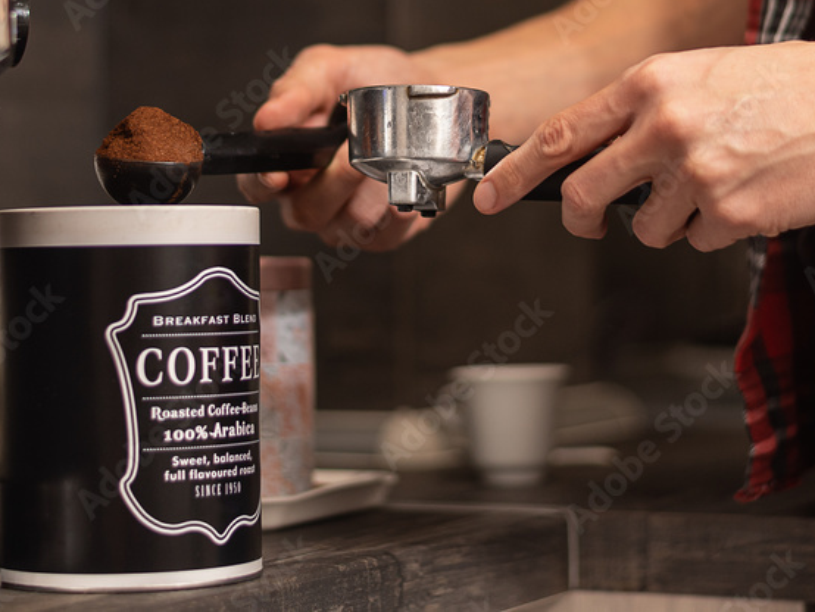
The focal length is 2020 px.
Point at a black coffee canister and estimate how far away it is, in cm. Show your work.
Position in the image: (127, 396)
Edges: (124, 208), (130, 587)
Size in pixels = sqrt((130 - 124)^2 + (587 - 208)^2) = 379 px
True size: about 15.1 cm
Distance from the camera = focal length * true size / size in pixels = 2020 * 15.1 / 379 = 80.5 cm
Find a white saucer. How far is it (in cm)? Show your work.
Position in the image: (328, 496)
Edges: (262, 517), (397, 477)
Size in pixels = sqrt((397 - 262)^2 + (517 - 477)^2) = 141 px
True size: about 7.1 cm
Distance from the camera = focal length * true size / size in pixels = 2020 * 7.1 / 141 = 101.7 cm
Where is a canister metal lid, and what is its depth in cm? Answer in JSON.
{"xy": [125, 225], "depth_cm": 80.0}
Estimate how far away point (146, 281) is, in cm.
80.2
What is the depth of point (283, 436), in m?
0.980
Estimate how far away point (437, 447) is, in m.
1.443
